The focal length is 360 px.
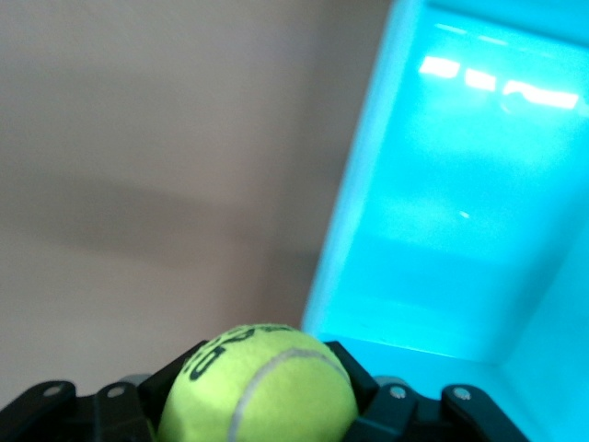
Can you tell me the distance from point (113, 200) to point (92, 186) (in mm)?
19

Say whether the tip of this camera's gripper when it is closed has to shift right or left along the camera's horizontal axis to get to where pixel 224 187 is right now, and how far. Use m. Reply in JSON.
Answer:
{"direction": "left", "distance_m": 0.049}

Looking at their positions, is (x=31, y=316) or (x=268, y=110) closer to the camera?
(x=268, y=110)

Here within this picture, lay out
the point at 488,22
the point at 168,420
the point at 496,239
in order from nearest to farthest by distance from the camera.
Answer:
1. the point at 168,420
2. the point at 488,22
3. the point at 496,239

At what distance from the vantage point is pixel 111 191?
29.2 cm

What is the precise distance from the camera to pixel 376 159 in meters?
0.296

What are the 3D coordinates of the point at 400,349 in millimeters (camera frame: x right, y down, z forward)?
(108, 132, 369)

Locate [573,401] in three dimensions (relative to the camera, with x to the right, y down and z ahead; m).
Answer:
(0.248, 0.160, 0.316)

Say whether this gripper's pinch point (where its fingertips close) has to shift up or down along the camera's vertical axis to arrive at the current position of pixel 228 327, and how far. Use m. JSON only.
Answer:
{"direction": "down", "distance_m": 0.042}

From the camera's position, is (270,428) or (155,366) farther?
(155,366)

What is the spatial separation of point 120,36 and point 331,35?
152 mm

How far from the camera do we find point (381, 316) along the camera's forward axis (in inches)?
13.85

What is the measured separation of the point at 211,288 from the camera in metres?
0.328

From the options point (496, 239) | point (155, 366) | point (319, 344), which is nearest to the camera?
point (319, 344)

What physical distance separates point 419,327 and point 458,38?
0.261 meters

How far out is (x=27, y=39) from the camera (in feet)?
0.824

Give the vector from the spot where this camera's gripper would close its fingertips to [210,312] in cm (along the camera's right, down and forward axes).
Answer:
(-7.1, 2.6, 17.3)

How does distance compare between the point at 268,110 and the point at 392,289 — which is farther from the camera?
the point at 392,289

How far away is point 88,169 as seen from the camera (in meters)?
0.285

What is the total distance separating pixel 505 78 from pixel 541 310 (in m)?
0.231

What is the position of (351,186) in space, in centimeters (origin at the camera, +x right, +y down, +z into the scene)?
(4.4, -2.9, 28.8)

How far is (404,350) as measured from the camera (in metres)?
0.370

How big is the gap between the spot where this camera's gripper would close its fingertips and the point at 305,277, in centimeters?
16.5

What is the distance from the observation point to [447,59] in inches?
10.59

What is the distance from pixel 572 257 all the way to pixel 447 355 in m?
0.154

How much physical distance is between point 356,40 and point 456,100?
93 mm

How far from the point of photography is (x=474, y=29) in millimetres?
259
